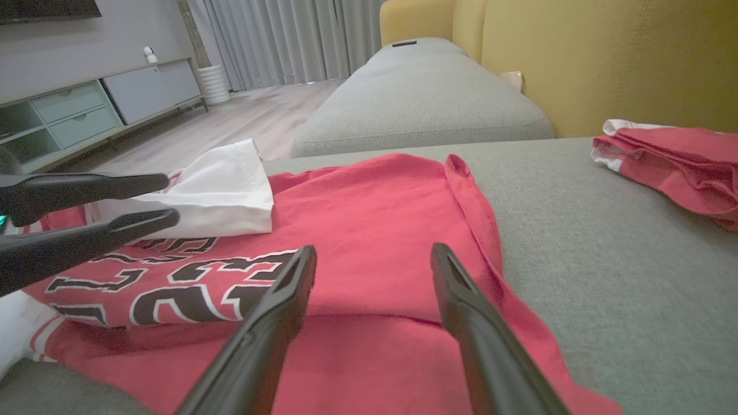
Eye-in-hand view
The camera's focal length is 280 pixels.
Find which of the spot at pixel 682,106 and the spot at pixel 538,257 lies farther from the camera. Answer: The spot at pixel 682,106, it's more distant.
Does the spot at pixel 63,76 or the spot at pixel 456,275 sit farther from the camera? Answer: The spot at pixel 63,76 is further.
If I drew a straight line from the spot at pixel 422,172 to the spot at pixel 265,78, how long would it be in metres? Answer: Just about 4.084 m.
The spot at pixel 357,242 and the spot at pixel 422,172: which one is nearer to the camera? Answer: Closer: the spot at pixel 357,242
